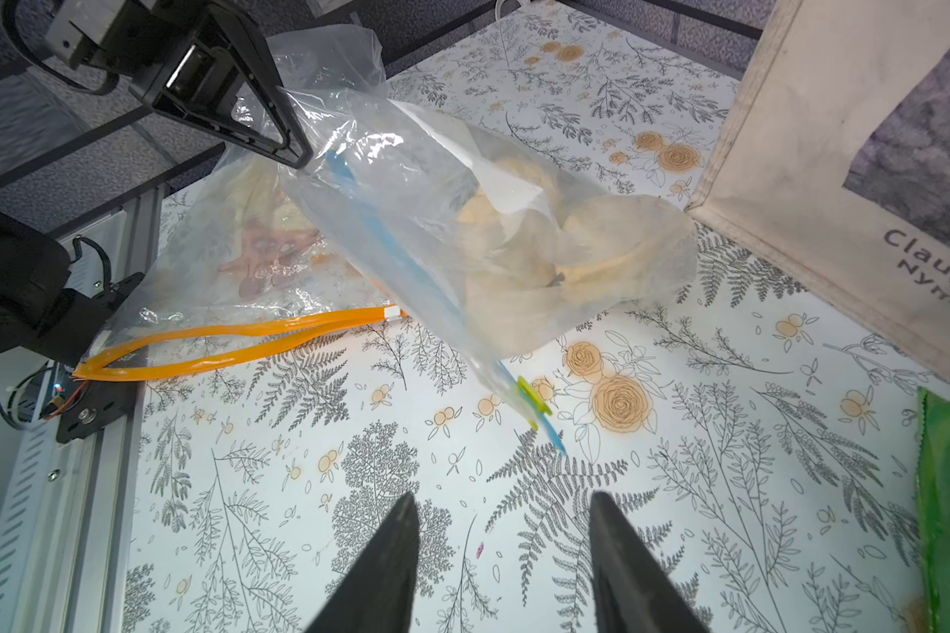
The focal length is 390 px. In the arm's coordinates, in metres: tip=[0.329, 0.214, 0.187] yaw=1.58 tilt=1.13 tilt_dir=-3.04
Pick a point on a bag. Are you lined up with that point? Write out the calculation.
Bag: at (876, 173)
Going straight down, the gripper lands at: (558, 574)
Gap right in the picture: about 0.206 m
Gap up in the picture: about 0.172 m
Picture right, in the arm's axes = (cos(yaw), sin(yaw)) = (cos(1.58), sin(1.58)) = (-0.009, 1.000)
Picture up, in the arm's axes = (-sin(yaw), cos(yaw)) = (-1.000, -0.009)
Move = gap right * picture right + gap up * picture up = 0.206 * (-0.009, 1.000) + 0.172 * (-1.000, -0.009) = (-0.174, 0.204) m
New position = tip + move = (0.329, 0.214) + (-0.174, 0.204) = (0.155, 0.418) m
Length of the move = sqrt((-0.174)^2 + 0.204^2) = 0.268 m
Lined up (within 0.02 m)? 0.268 >= 0.02, so no
